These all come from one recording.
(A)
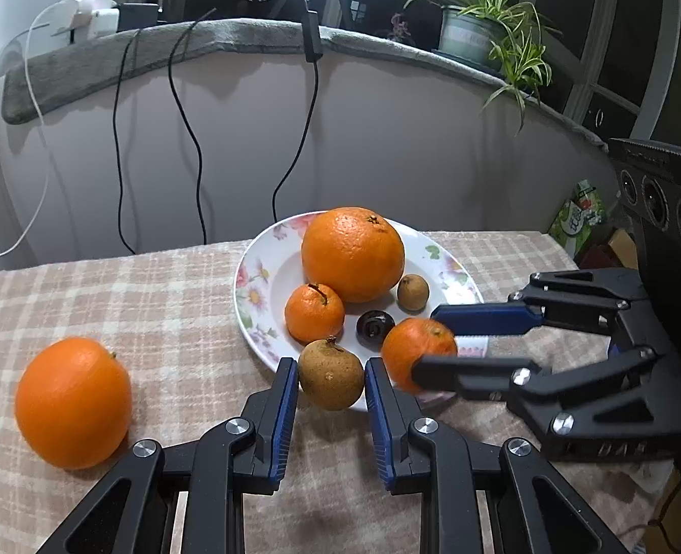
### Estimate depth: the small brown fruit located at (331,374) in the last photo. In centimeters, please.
11.1 centimetres

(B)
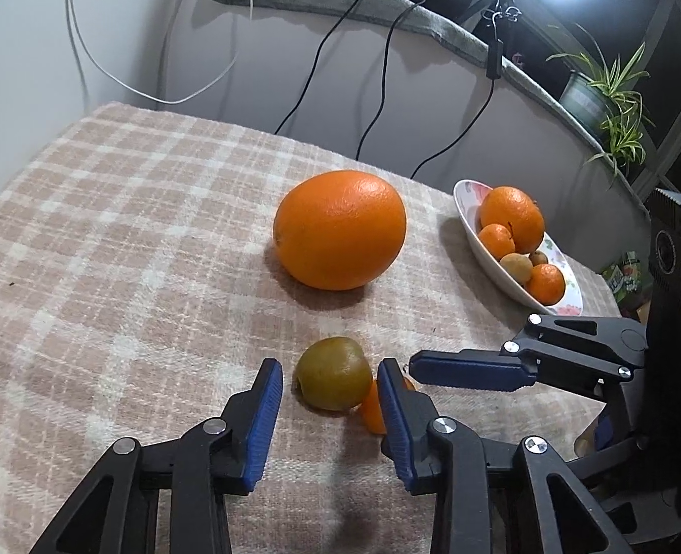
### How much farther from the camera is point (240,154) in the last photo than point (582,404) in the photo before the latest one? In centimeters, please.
15.0 centimetres

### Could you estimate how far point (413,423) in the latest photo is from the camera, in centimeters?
7.9 centimetres

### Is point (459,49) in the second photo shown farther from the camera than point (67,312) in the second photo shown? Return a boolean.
true

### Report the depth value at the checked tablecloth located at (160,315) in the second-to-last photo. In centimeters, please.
19.2 centimetres

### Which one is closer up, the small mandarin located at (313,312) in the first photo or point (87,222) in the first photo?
the small mandarin located at (313,312) in the first photo

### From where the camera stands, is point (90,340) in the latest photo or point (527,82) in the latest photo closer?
point (90,340) in the latest photo

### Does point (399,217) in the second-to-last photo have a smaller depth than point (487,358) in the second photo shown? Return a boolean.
false

